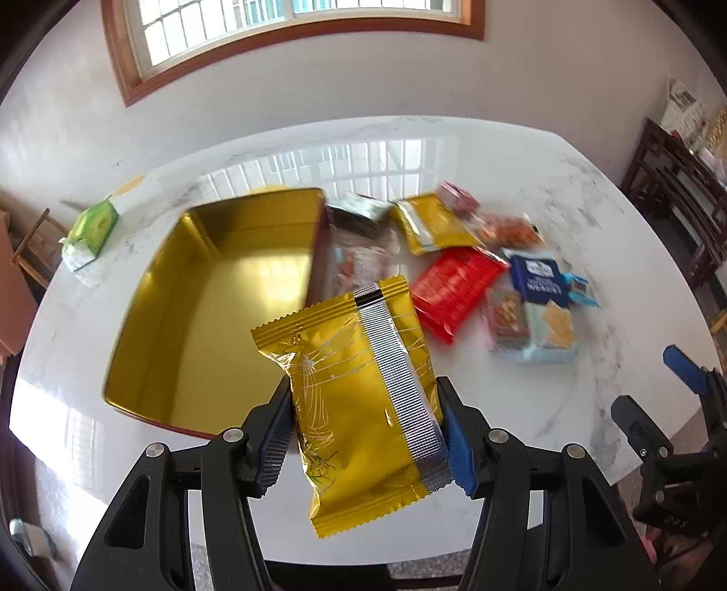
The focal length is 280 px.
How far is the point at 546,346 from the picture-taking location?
0.603ft

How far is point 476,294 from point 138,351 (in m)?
0.312

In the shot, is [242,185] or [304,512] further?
[242,185]

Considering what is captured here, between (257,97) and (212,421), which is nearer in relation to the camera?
(212,421)

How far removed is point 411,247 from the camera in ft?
0.797

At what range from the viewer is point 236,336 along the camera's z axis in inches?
8.85

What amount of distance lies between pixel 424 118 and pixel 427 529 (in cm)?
66.6

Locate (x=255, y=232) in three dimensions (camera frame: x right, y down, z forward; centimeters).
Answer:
(-12.4, -8.5, 29.5)

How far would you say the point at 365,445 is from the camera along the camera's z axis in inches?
3.45

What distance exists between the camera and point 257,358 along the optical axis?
21.3 centimetres

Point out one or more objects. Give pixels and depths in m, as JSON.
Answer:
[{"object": "tin", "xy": [218, 291], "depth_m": 0.254}]

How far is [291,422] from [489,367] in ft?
0.525

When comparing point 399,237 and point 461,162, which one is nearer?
point 399,237

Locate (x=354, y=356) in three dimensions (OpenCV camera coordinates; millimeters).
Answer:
(-4, 18, 103)

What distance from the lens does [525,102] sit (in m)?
0.879

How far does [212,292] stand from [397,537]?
26.8 centimetres

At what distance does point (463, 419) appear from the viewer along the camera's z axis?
83mm

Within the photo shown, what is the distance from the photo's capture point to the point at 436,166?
0.366m
